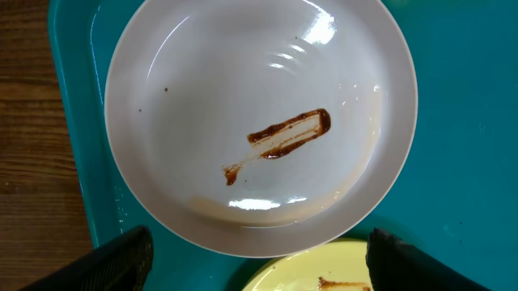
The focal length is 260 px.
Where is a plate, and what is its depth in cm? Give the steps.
Pixel: (261, 93)
Endpoints: (107, 128), (413, 128)
Size in the image = 413 - 107 = 306 px
True size ≈ 19.1 cm
Depth = focal length · true size / size in the image = 260 · 19.1 / 306 = 16.2 cm
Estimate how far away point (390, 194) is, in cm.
19.3
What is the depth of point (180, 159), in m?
0.18
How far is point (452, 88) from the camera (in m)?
0.17
